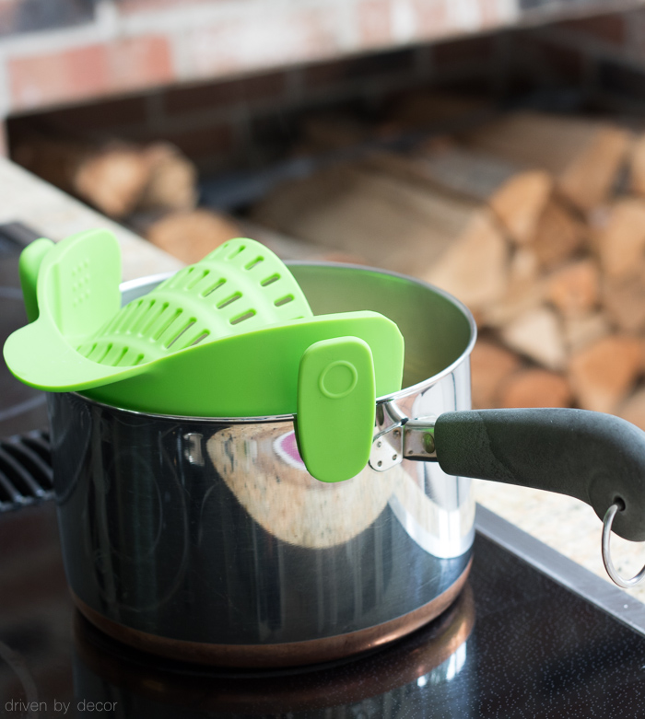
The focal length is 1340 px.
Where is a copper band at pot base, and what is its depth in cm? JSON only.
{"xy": [285, 648], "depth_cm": 62.9}
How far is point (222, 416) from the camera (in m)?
0.590
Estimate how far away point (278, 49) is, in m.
1.809
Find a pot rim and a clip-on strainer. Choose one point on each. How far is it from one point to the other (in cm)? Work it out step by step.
Pot rim: at (290, 417), depth ≈ 58.1 cm
Clip-on strainer: at (208, 344), depth ≈ 57.6 cm
Difference in the image plane ≈ 4.7 cm
Depth difference = 58.1 − 57.6 = 0.5 cm
Distance = √(difference in the image plane² + depth difference²) = √(4.7² + 0.5²) = 4.7 cm
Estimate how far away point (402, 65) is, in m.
2.493
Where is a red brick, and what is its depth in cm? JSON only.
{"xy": [88, 71], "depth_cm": 170.2}
